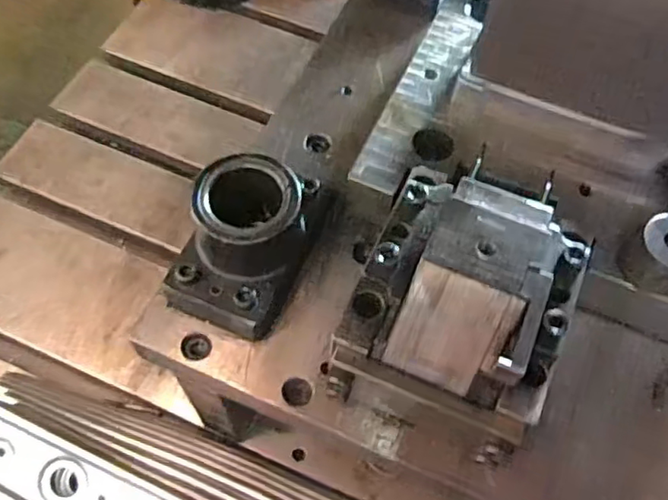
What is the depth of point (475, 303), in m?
0.338
